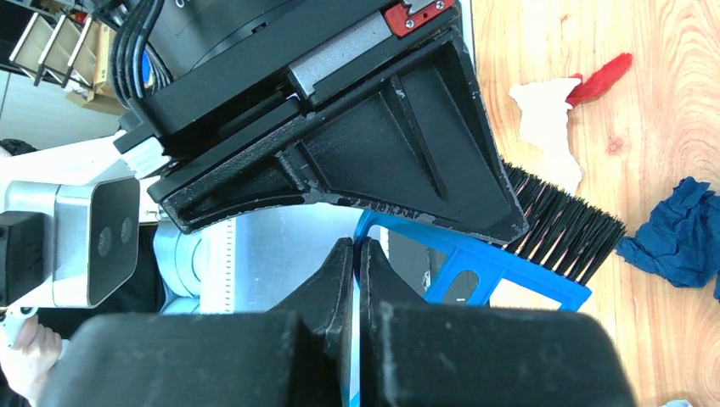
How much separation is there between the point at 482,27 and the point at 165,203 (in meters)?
0.396

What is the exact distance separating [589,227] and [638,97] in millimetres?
229

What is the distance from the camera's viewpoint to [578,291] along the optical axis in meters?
0.150

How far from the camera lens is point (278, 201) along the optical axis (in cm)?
11.0

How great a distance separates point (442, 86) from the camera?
118 millimetres

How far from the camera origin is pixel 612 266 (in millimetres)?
299

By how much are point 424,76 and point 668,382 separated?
12.46 inches

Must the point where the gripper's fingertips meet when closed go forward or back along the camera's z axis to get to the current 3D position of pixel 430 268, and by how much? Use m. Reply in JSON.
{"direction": "forward", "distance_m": 0.254}

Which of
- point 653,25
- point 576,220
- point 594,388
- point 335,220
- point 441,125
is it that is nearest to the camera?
point 594,388

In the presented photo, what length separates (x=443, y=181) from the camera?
0.414 feet

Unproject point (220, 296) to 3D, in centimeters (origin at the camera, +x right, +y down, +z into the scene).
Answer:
(-25.6, 17.9, 68.3)

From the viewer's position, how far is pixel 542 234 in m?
0.143

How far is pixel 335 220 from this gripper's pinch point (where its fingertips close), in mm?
355

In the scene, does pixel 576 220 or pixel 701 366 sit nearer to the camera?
pixel 576 220

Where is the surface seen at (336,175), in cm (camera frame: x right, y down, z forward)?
(-0.6, -0.8, 11.6)

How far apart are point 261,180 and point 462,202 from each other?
70 mm

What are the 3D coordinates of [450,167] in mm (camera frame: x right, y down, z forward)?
(32, -12, 126)

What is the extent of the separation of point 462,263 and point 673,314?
0.242 meters

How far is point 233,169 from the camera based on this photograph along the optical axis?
0.101 m

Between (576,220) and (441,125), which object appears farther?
(576,220)

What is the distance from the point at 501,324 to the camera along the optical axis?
0.110 ft

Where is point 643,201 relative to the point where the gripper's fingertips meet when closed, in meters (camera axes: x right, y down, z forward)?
(0.236, -0.018, 0.140)

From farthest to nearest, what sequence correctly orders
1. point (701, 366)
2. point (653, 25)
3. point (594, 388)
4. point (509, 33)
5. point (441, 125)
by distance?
point (509, 33), point (653, 25), point (701, 366), point (441, 125), point (594, 388)

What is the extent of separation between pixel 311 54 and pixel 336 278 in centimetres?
5.9

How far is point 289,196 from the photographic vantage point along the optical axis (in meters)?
0.110

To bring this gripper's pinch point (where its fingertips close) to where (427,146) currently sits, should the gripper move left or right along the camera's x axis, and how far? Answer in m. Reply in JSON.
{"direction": "right", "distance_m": 0.030}

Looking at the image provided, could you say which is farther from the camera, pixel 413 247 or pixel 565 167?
pixel 413 247
